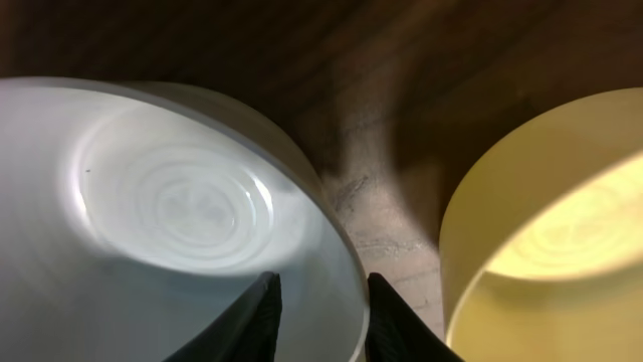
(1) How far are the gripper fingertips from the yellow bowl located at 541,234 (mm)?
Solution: 90 mm
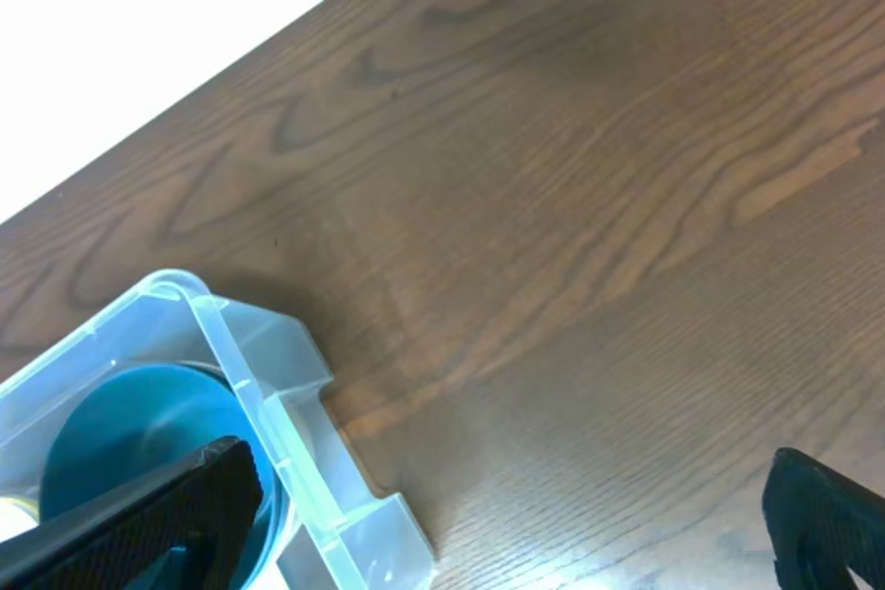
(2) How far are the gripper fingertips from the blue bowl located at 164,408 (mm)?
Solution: 389 mm
